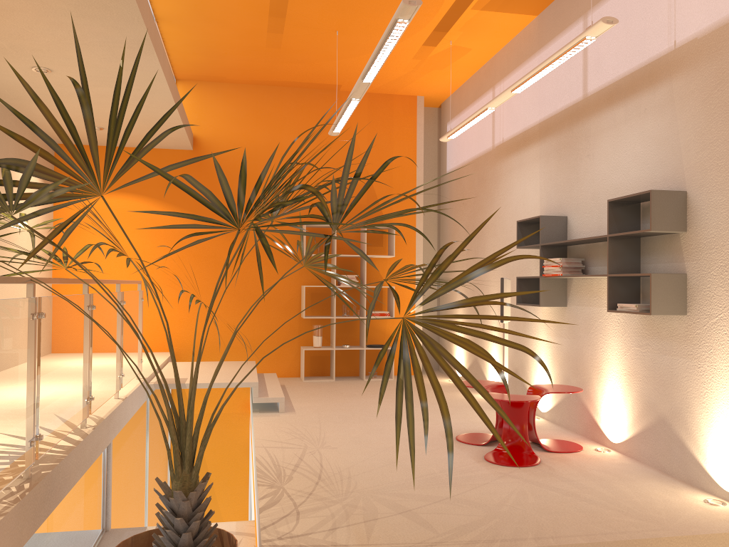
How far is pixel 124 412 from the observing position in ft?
15.5

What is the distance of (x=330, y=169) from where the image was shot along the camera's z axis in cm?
848

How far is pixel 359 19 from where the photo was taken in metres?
6.24

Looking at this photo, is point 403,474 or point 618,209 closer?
point 403,474

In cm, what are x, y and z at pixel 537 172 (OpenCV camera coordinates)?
(167, -97, 607)

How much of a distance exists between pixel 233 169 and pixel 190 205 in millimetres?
719

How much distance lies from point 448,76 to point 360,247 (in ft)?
8.07

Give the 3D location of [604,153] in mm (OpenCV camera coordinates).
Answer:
(1879, -941, 4952)

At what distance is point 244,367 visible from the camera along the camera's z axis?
7052 mm

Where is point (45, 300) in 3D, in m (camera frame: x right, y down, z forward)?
(-1.48, 0.12, 2.94)

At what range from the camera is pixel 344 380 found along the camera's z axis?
811 cm

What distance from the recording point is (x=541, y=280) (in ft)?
17.9

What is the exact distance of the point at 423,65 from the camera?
751 centimetres

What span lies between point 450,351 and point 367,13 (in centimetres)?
446

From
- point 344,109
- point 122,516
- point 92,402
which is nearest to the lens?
point 92,402

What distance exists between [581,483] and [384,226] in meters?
2.21

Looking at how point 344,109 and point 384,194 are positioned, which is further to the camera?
point 384,194

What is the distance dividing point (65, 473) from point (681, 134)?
4127mm

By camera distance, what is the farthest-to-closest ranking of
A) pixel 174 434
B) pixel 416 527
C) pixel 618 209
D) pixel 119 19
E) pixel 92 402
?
pixel 618 209 > pixel 119 19 > pixel 92 402 > pixel 416 527 > pixel 174 434

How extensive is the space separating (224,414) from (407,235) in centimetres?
339

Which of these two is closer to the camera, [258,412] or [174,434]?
[174,434]

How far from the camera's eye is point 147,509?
243 inches

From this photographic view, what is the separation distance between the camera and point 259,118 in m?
8.31
